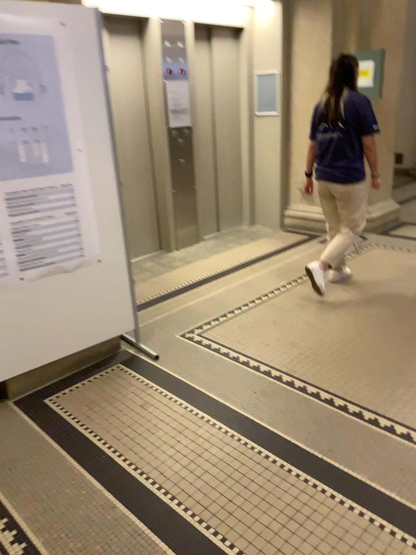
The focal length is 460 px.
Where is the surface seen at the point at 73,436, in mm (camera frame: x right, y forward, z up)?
(-638, 2209, -785)

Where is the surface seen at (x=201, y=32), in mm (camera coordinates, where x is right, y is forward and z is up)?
(-55, 4570, 2360)

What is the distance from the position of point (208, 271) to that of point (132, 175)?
1.23 m

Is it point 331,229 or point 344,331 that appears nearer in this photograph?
point 344,331

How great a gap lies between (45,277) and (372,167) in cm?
237

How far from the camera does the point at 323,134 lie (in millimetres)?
3334

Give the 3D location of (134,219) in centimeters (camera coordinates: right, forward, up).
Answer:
(-74, 473, 54)

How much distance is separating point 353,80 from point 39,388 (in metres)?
2.87

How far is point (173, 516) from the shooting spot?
1746mm

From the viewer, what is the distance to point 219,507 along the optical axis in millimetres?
1779

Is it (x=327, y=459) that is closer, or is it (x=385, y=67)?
(x=327, y=459)

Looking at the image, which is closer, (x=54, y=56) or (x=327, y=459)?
(x=327, y=459)

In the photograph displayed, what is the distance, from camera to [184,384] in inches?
102

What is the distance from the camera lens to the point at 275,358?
9.20ft

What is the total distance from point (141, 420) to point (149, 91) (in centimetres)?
323

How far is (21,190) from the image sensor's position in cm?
228

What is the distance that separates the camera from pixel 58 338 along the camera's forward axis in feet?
8.56

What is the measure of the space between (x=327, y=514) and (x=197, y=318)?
1816mm

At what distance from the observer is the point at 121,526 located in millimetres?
1711

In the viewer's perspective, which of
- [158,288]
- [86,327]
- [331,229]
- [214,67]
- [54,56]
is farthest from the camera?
[214,67]

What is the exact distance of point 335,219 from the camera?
12.0ft

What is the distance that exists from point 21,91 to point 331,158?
211 cm

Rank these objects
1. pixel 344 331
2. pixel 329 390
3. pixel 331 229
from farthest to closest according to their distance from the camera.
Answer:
pixel 331 229
pixel 344 331
pixel 329 390
